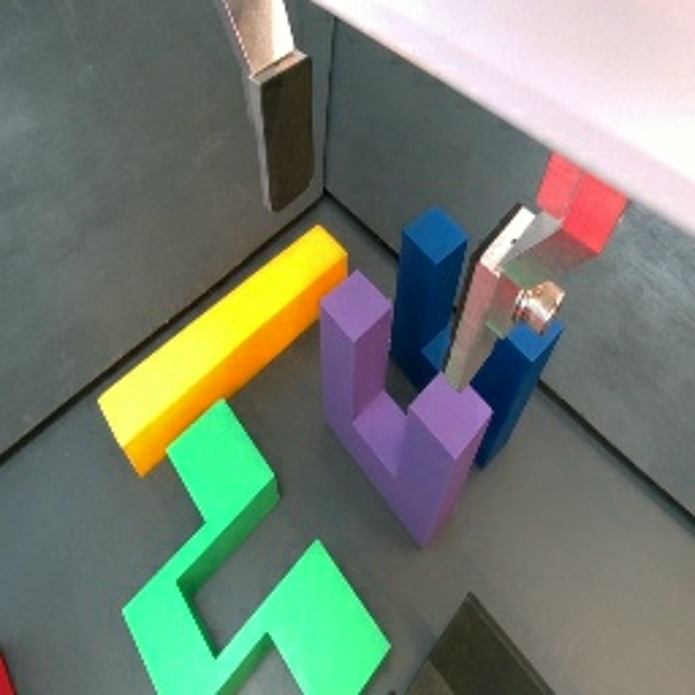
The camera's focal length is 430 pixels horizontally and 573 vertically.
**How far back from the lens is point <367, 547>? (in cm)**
27.9 cm

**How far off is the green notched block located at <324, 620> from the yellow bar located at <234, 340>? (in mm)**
156 mm

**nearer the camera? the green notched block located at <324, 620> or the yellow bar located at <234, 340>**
The green notched block

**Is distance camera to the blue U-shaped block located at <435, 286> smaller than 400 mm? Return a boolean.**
True

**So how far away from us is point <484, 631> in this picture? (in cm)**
22.3 cm

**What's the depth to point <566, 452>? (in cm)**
31.0 cm

